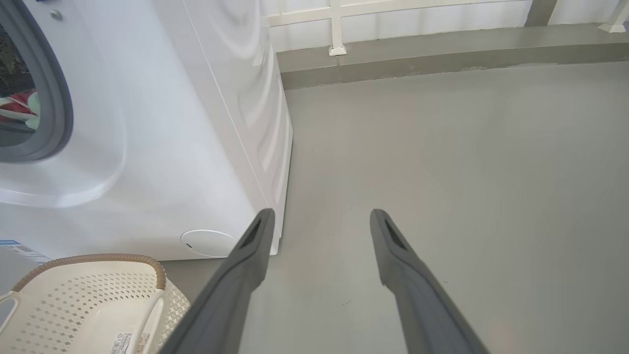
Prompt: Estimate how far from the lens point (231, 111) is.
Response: About 29.1 centimeters

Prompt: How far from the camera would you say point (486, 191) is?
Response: About 51.5 centimeters

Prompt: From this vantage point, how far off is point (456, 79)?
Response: About 84.1 centimeters

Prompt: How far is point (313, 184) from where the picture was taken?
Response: About 60.5 centimeters

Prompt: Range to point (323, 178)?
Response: About 61.3 centimeters

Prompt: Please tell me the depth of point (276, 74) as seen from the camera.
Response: About 55.7 centimeters

